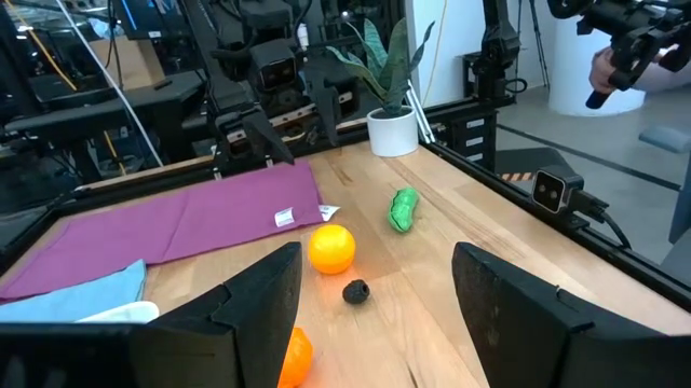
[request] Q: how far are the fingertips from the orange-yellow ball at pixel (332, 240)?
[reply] 27.3 centimetres
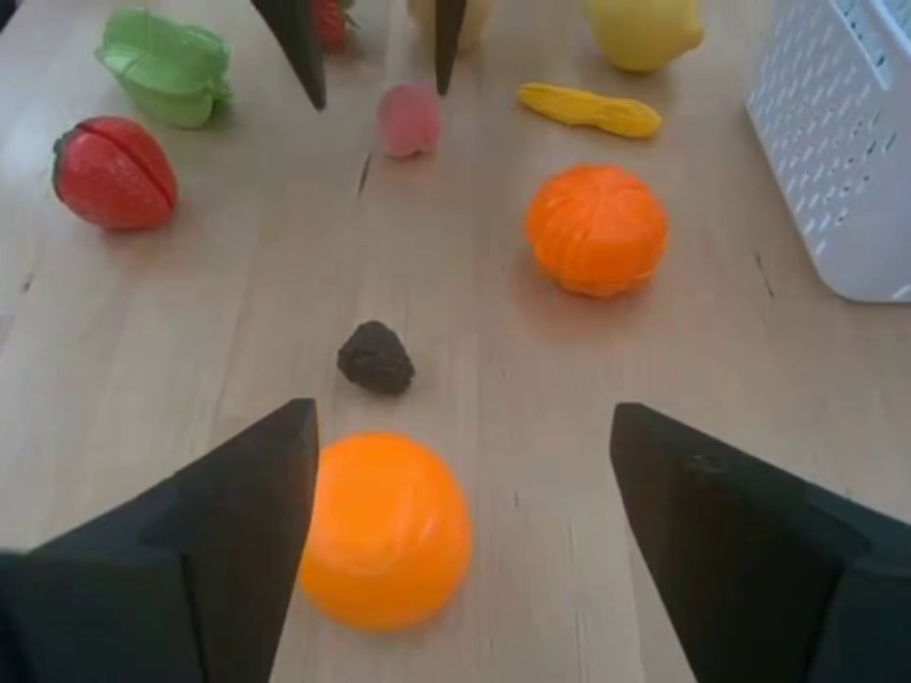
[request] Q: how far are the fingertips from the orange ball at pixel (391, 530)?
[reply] 5.5 centimetres
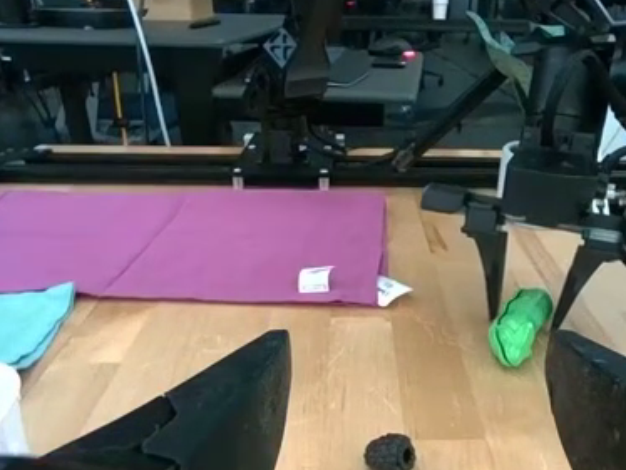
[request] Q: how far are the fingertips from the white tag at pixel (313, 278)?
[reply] 34.9 centimetres
